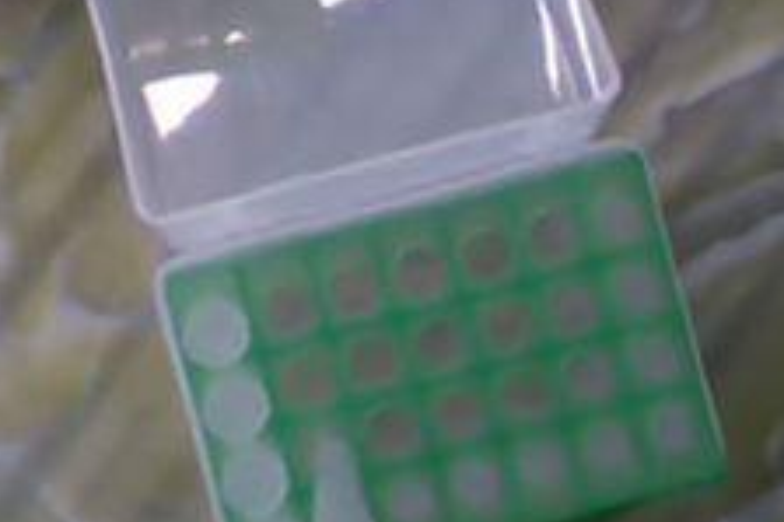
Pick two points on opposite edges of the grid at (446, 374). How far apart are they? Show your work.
Actual span ≈ 12.1 cm
Opposite edges: (201, 440), (685, 310)
Apparent span = sqrt((685 - 201)^2 + (440 - 310)^2) = 501 px
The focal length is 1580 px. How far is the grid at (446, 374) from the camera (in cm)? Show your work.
Distance = focal length * actual span / apparent span = 1580 * 12.1 / 501 = 38.2 cm
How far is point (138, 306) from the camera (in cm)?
50.9
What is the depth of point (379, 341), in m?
0.380
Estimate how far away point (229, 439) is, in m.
0.375
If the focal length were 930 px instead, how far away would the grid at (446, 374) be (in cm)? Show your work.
Distance = focal length * actual span / apparent span = 930 * 12.1 / 501 = 22.5 cm
